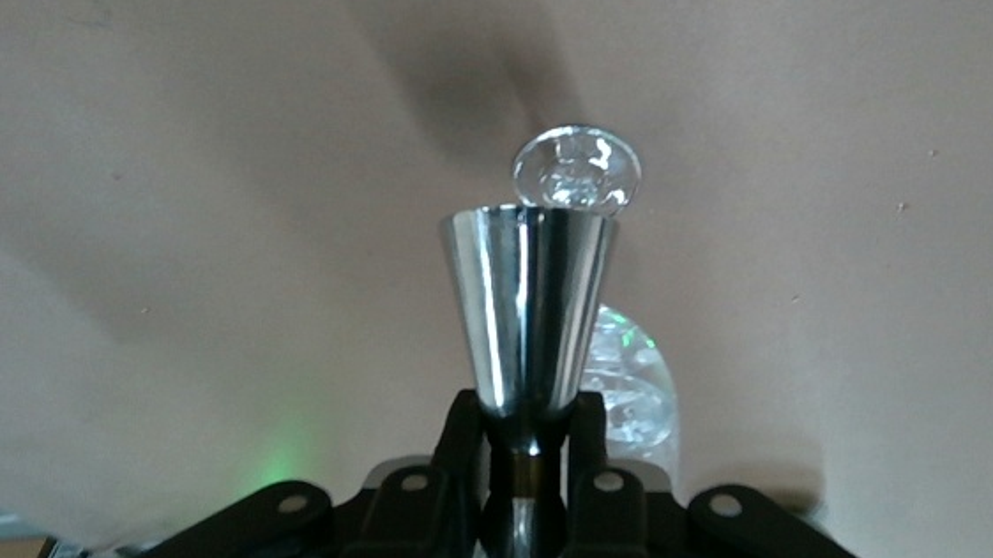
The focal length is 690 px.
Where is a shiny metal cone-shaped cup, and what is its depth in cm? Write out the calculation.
Location: (527, 263)
Edge pixels: (488, 420), (533, 207)
Apparent size = sqrt((533 - 488)^2 + (420 - 207)^2) = 218 px
Actual size ≈ 4.5 cm
Distance = focal length * actual size / apparent size = 690 * 4.5 / 218 = 14.2 cm
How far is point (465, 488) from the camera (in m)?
0.129
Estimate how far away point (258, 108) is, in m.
0.343
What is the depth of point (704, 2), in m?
0.303
